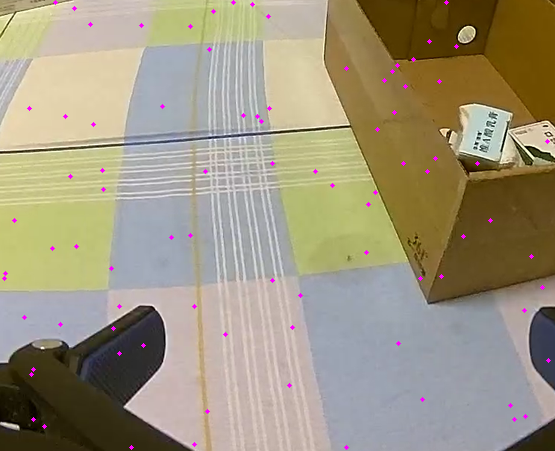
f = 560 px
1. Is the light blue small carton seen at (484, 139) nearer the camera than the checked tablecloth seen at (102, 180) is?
Yes
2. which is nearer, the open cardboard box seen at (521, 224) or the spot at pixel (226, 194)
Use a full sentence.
Out of the open cardboard box seen at (521, 224) and the spot at pixel (226, 194), closest to the camera is the open cardboard box seen at (521, 224).
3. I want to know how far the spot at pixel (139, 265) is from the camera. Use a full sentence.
Seen from the camera, the spot at pixel (139, 265) lies at a depth of 17.3 inches.
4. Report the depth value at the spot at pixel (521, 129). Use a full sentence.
The depth of the spot at pixel (521, 129) is 19.9 inches.
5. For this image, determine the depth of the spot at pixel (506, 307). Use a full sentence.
The camera is separated from the spot at pixel (506, 307) by 16.1 inches.
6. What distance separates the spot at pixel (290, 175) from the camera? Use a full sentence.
The range from the camera to the spot at pixel (290, 175) is 20.2 inches.
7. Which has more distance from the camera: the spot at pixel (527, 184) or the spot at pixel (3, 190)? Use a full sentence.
Comparing how far the spot at pixel (3, 190) and the spot at pixel (527, 184) are from the camera, the farther is the spot at pixel (3, 190).
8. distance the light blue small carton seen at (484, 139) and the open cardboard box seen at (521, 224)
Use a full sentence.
The real-world distance between the light blue small carton seen at (484, 139) and the open cardboard box seen at (521, 224) is approximately 3.1 inches.
